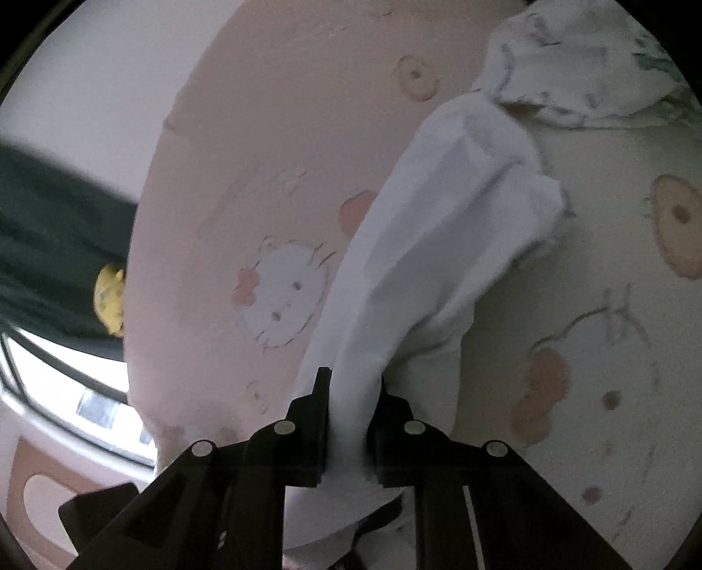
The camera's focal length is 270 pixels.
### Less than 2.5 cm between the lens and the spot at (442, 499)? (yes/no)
No

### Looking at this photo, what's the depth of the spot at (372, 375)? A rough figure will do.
9 cm

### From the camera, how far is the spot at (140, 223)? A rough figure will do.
37 cm

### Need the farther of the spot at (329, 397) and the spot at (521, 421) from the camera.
The spot at (521, 421)

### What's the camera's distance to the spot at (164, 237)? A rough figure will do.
37 cm

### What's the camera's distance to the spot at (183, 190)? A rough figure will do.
35 cm

